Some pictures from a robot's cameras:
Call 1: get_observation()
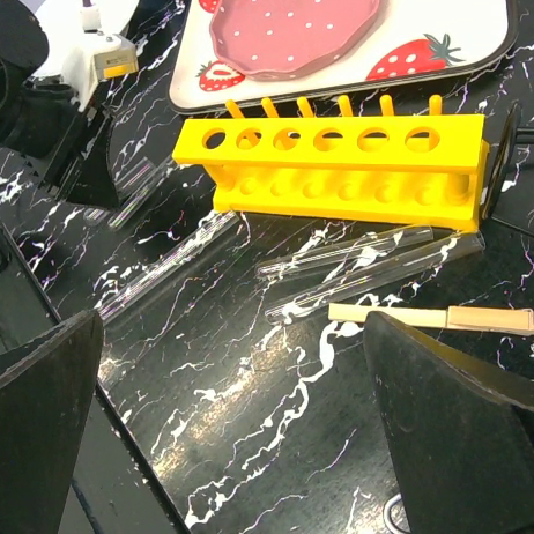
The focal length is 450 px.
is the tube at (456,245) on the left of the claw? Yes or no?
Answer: no
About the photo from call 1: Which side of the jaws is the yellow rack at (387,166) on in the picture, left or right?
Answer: right
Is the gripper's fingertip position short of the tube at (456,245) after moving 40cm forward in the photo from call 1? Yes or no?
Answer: no
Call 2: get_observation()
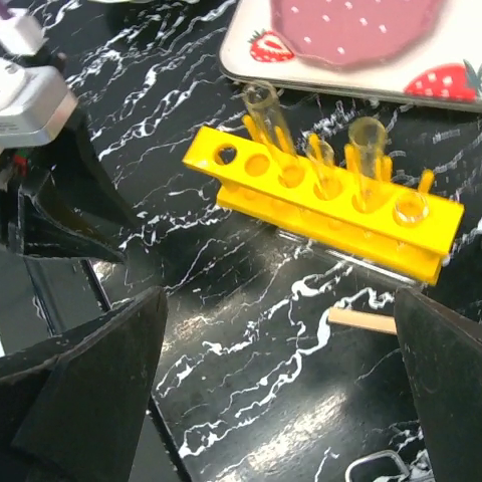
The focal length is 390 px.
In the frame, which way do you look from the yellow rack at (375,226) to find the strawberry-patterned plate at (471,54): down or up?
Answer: up
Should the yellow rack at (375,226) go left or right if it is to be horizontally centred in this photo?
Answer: left
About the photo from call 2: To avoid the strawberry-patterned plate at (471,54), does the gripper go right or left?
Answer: left
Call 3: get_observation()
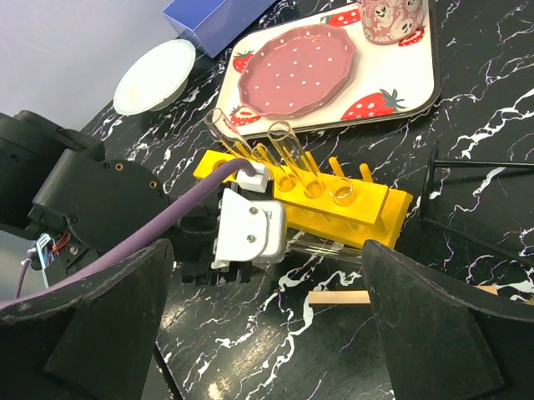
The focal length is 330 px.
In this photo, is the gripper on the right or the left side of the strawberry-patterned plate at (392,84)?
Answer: left
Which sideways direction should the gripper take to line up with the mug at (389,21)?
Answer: right
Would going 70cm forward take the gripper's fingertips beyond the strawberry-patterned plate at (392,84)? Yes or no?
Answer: yes
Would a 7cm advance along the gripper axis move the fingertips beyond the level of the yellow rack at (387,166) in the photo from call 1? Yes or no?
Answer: no
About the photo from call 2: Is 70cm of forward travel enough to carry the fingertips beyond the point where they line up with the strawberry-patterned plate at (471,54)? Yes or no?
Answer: yes
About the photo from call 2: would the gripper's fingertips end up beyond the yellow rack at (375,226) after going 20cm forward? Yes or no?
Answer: yes
